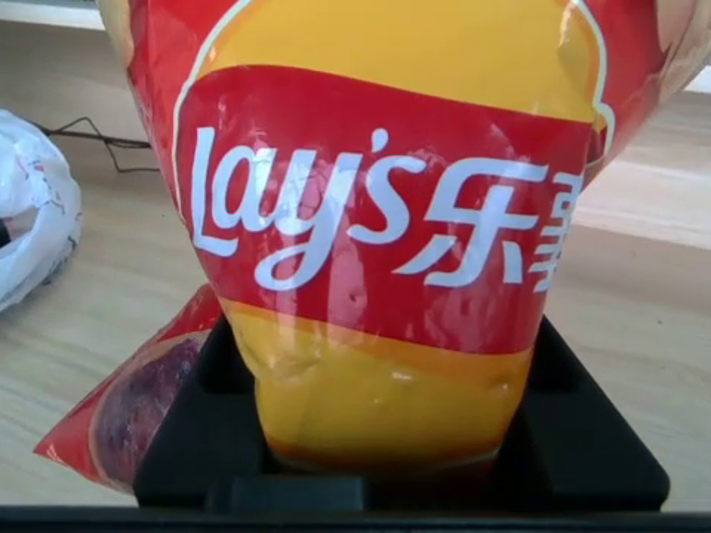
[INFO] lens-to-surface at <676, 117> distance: 45.0 centimetres.
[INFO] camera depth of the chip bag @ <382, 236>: 6.1 centimetres.
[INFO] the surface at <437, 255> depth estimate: 6.2 centimetres.
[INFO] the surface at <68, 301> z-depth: 35.1 centimetres.
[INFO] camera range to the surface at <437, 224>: 6.1 centimetres.
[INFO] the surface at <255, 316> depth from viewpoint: 6.6 centimetres.
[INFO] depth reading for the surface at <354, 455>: 6.9 centimetres.
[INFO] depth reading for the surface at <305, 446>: 6.9 centimetres.
